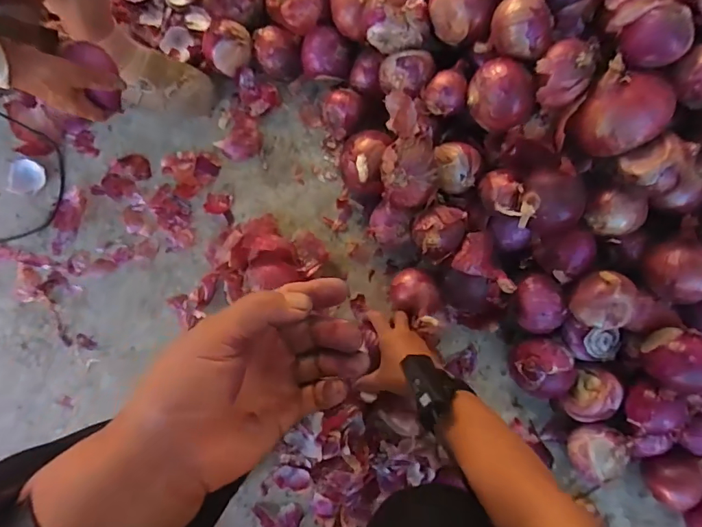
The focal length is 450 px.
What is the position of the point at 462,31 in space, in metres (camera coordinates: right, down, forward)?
(0.155, -0.323, 0.621)

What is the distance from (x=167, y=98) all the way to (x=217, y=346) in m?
0.642

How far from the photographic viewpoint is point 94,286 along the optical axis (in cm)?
71.5

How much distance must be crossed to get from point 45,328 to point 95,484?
63.0cm

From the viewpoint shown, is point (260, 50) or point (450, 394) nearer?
point (450, 394)

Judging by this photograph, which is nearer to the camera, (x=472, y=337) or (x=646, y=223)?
(x=646, y=223)

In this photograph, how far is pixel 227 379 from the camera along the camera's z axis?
8.54 inches

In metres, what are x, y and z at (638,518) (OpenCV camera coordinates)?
(0.461, 0.408, 0.716)

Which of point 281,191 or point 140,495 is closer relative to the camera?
point 140,495

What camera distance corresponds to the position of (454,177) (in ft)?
2.149

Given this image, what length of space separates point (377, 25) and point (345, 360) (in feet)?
1.768

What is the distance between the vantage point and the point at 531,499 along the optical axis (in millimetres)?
359

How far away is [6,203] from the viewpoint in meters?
0.733

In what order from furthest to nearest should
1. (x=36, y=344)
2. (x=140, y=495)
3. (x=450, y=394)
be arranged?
(x=36, y=344)
(x=450, y=394)
(x=140, y=495)

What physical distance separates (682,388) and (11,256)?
1000 mm

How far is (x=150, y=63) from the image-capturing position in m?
0.691

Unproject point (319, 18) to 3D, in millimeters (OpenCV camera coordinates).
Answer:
(-50, -384, 700)

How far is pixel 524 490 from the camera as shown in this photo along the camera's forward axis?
1.203 ft

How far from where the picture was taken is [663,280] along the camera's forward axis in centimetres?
59.4

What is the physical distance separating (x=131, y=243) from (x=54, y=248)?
0.392 ft

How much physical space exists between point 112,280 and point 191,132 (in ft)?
0.910

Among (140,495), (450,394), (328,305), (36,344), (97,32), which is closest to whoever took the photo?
(140,495)

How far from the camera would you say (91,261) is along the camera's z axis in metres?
0.719
